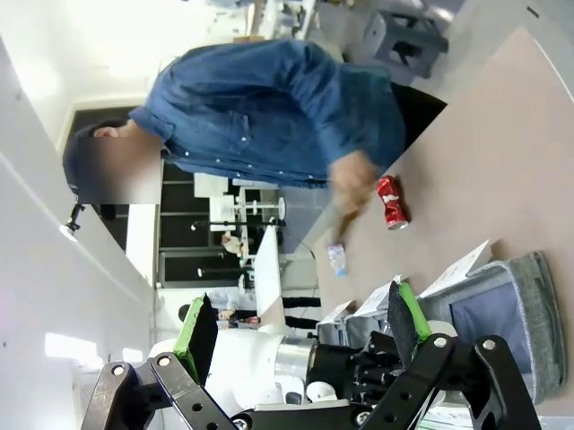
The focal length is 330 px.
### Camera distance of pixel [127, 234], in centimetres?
Approximately 521.7 centimetres.

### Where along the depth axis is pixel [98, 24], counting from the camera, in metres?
Close to 3.220 metres.

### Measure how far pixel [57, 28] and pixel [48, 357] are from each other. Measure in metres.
Around 4.046 metres.

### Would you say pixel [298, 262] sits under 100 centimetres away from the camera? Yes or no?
No.

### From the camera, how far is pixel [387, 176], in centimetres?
Roughly 78.2 centimetres.

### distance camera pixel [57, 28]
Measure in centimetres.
299.6 centimetres, roughly.

